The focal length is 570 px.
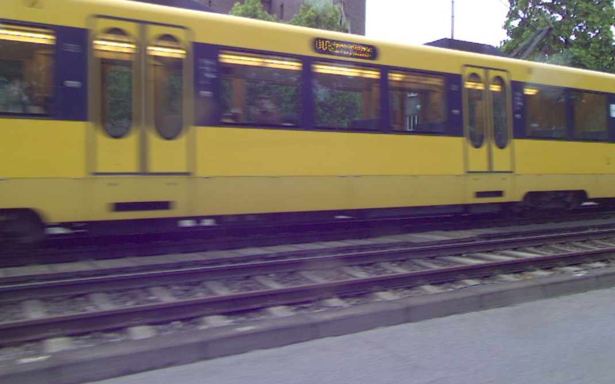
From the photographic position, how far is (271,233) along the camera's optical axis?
36.5ft

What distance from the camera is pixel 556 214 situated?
14068mm

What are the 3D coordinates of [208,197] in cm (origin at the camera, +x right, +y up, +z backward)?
(-148, -7, -842)

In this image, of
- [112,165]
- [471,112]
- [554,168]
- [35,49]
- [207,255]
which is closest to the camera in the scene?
[112,165]

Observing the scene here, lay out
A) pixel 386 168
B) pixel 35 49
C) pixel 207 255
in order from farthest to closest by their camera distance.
pixel 386 168 > pixel 35 49 > pixel 207 255

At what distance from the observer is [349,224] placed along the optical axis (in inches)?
489

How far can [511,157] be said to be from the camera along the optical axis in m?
12.2

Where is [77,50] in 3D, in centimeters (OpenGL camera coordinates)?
(-391, 230, -932)

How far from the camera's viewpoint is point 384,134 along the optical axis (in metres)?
10.3

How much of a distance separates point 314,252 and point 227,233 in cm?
275

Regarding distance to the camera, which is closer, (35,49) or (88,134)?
(88,134)

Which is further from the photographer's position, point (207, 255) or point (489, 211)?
point (489, 211)

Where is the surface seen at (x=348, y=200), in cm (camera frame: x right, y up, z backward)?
(69, -13, -985)

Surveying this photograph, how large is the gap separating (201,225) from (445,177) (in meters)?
5.09

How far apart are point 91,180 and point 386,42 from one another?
579 centimetres

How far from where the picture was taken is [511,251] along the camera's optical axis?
30.5ft

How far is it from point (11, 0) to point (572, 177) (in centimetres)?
1205

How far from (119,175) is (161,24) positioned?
215 cm

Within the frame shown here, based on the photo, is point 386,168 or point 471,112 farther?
point 471,112

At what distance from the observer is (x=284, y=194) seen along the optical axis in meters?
9.11

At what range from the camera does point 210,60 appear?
10523 mm

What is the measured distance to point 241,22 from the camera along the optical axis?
8.67m

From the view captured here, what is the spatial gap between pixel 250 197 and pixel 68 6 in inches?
145
